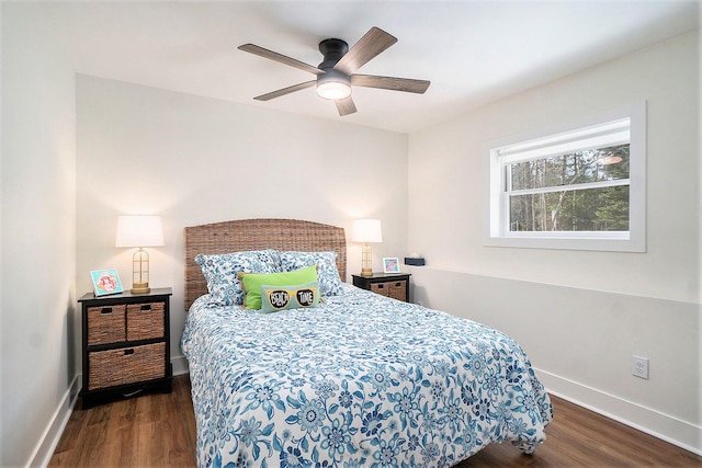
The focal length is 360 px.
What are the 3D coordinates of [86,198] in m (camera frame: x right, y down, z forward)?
(-2.08, -0.28, 2.79)

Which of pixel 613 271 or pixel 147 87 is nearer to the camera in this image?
pixel 613 271

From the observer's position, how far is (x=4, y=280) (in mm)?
1446

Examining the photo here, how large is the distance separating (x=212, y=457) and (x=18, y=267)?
4.01ft

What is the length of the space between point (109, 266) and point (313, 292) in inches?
66.8

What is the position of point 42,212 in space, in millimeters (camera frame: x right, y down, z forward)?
(-1652, -117, 1903)

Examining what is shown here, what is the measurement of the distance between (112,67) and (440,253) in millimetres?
3428

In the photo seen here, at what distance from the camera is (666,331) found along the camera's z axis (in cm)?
218

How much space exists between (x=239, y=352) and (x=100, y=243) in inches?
77.5

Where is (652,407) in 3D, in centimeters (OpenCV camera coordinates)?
(189, 109, 224)

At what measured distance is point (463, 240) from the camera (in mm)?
3723

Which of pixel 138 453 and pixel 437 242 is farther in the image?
pixel 437 242

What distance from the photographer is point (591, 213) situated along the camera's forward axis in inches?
110

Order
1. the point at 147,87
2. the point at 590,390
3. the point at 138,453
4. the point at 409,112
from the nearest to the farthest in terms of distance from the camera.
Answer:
the point at 138,453 < the point at 590,390 < the point at 147,87 < the point at 409,112

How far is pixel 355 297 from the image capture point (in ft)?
9.78

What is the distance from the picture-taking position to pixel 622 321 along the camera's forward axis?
2377mm

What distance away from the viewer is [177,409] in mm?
2480

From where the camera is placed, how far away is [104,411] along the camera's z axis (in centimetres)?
244

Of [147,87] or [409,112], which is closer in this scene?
[147,87]

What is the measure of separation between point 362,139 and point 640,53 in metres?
2.52

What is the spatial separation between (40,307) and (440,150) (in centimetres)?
365

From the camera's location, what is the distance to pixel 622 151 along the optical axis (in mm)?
2623

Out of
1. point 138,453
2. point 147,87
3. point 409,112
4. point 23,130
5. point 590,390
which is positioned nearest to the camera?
point 23,130
